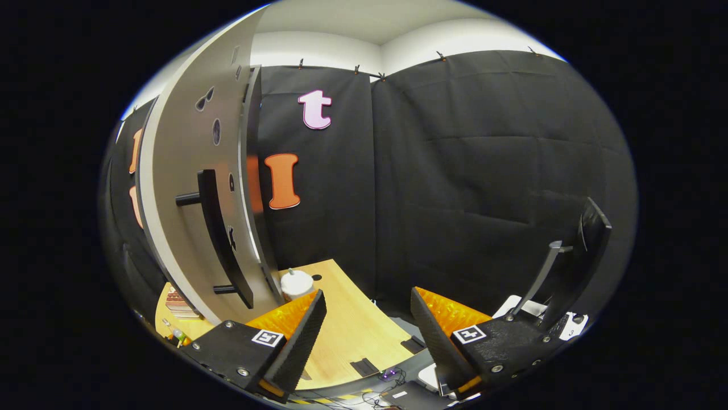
Ranking pixel (x=352, y=242) and pixel (x=315, y=220) by distance from the camera, which comes out farther?
pixel (x=352, y=242)
how far away is pixel (x=463, y=236) from the camera in this shot
Report lengths in metres.
0.696 meters
i need the depth for pixel (x=475, y=193)
Report lengths in metres.
0.636 meters
What distance is pixel (x=385, y=329) from the camera at? Report lengths in metres.
0.489 meters
